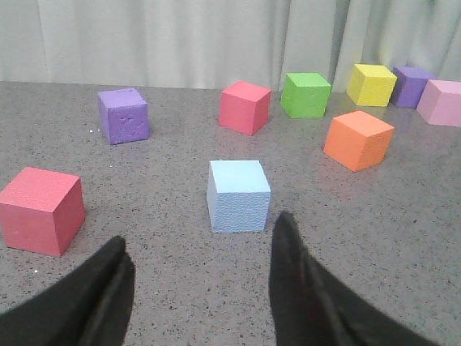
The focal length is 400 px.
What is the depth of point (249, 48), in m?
0.731
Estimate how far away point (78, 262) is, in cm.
39.6
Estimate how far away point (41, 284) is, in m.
0.373
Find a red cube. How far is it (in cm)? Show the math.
Pixel: (40, 210)
Edges: (31, 250), (47, 170)
Size in the image = sqrt((47 - 31)**2 + (250 - 170)**2) = 82 px
Physical size ~ 8.2 cm
Distance = focal length * physical size / size in the image = 400 * 8.2 / 82 = 40.0 cm
